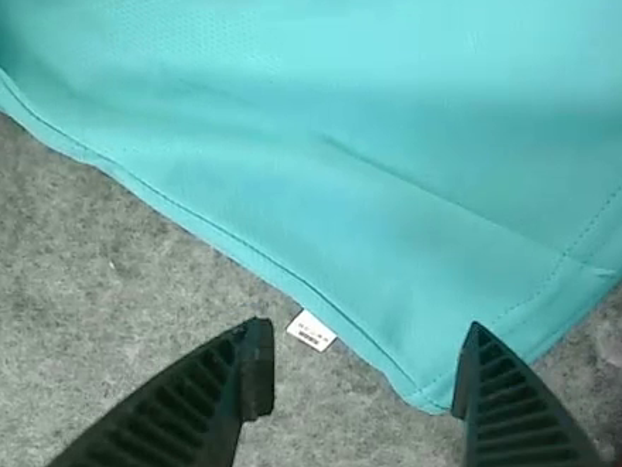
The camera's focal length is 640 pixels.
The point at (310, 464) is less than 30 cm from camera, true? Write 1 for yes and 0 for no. 1
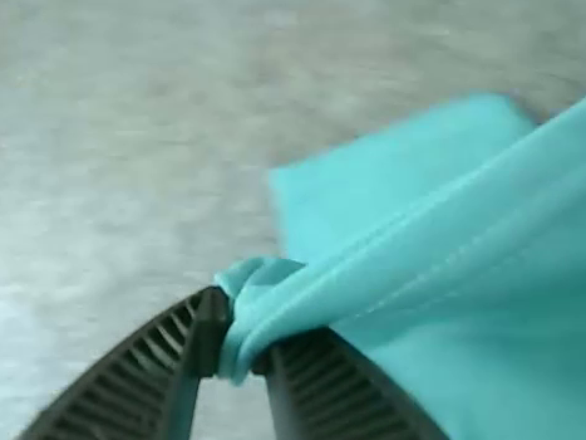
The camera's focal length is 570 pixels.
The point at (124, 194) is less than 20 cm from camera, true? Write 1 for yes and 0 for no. 0
